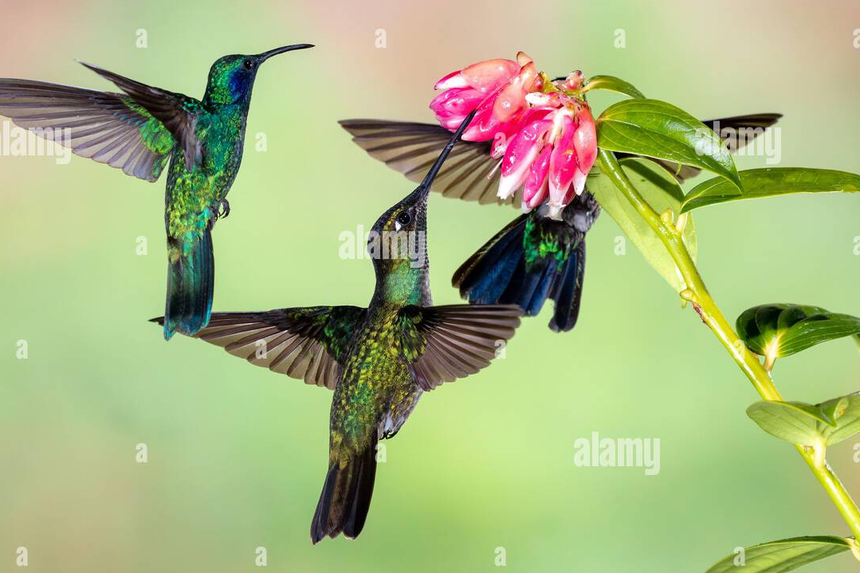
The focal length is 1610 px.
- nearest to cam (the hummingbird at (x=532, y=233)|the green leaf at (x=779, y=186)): the green leaf
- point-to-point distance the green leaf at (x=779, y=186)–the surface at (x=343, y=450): 0.139 m
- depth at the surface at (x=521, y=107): 0.418 m
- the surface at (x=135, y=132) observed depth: 0.491 m
